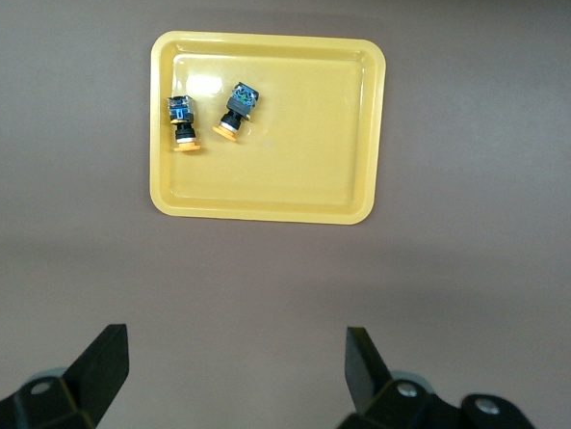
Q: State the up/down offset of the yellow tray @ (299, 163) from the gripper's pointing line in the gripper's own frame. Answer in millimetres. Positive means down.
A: -67
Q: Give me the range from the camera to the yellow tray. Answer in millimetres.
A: 575
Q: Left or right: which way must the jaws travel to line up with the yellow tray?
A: right
